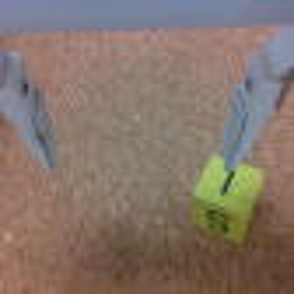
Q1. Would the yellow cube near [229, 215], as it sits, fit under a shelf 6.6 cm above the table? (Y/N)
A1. Y

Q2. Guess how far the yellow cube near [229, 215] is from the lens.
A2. about 21.8 cm

